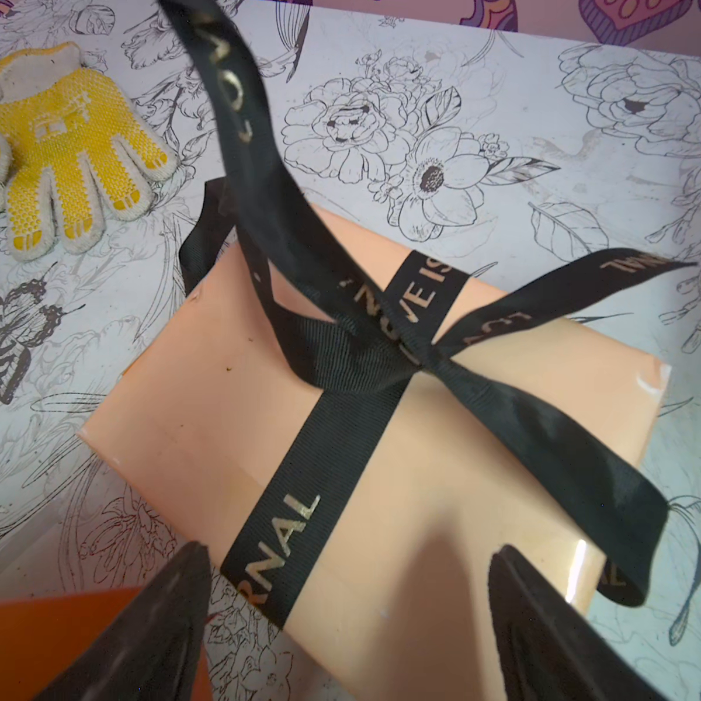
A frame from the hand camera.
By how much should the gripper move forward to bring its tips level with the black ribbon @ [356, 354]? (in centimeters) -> 5.3 cm
